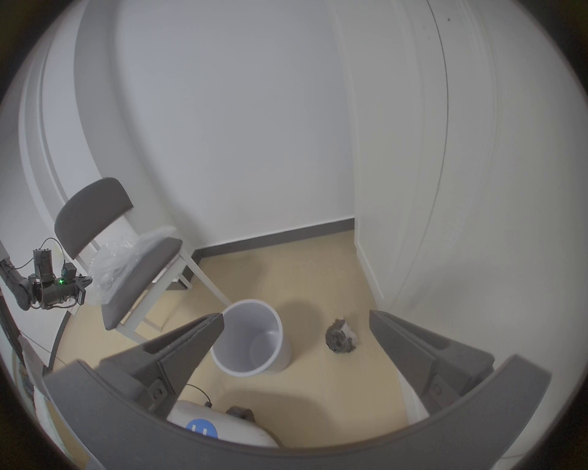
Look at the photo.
the surface at (404,295) depth (from camera) ... 33 cm
lens-to-surface at (371,138) distance ... 34 cm
viewer distance to the surface at (301,225) ... 95 cm
the surface at (291,205) or the surface at (390,212) in front ... the surface at (390,212)
